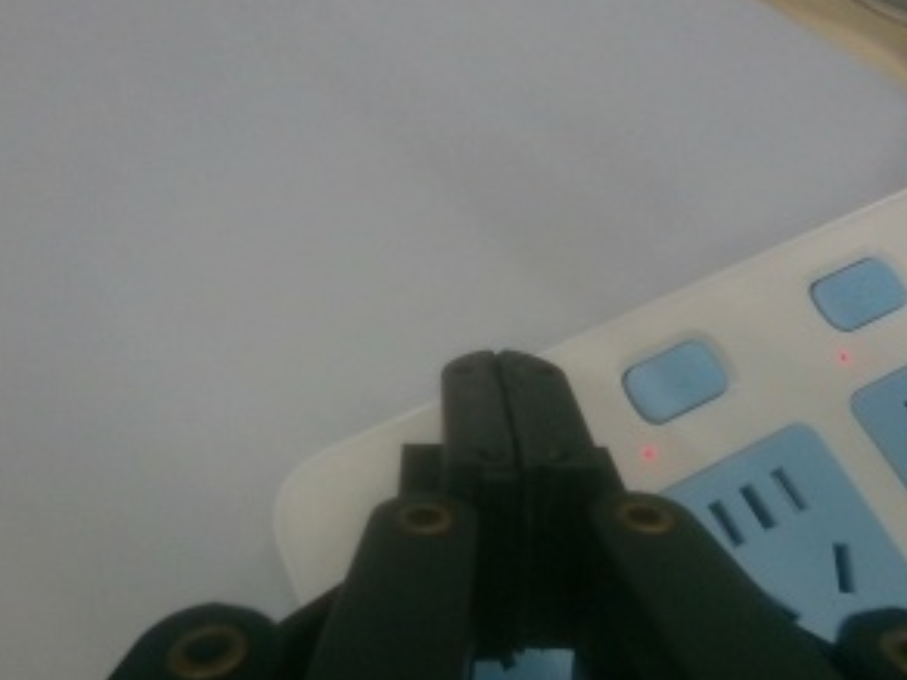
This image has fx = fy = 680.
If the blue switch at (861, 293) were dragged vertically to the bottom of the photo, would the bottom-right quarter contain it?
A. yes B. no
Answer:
A
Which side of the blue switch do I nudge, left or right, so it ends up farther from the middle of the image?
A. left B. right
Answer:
A
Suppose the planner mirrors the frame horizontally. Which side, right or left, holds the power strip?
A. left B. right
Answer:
A
